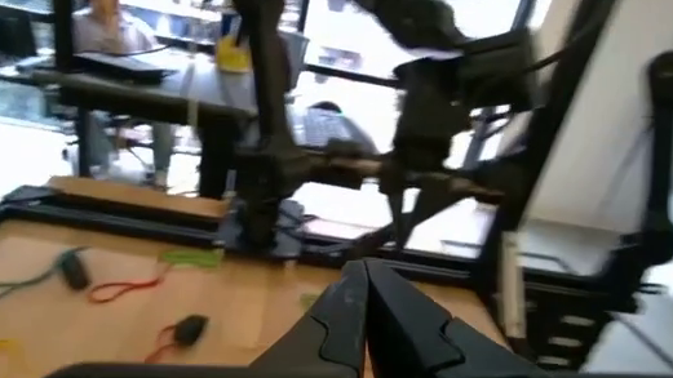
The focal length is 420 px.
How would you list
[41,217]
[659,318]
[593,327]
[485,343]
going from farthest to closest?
[659,318], [593,327], [41,217], [485,343]

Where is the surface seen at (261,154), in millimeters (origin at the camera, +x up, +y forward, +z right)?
(47, 566, -102)

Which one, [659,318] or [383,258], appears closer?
[383,258]

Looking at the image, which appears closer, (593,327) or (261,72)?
(261,72)

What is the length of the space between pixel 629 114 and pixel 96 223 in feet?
11.000

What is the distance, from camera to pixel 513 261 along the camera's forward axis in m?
0.627

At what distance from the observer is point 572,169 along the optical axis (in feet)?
10.162

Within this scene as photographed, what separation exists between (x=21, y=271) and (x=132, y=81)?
0.542 m

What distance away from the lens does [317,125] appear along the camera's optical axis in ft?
3.972

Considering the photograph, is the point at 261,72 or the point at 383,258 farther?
the point at 383,258

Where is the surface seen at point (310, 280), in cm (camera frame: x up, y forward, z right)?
(-13.4, 60.5, -3.8)

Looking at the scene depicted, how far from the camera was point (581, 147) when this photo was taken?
3.031m

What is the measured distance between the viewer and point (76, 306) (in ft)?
1.473

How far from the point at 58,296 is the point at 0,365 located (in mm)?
107

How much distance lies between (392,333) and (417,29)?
1.347 ft

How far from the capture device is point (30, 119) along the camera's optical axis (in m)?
3.042

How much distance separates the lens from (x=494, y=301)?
2.158 ft

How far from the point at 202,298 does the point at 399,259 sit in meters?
0.326

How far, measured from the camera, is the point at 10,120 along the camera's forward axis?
305.5 centimetres

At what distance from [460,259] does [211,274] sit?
408 millimetres

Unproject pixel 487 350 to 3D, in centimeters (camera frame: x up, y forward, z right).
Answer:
(-2.4, 6.3, 2.3)

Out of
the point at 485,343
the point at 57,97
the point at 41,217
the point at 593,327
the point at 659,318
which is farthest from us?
the point at 659,318

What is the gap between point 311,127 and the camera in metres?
1.183
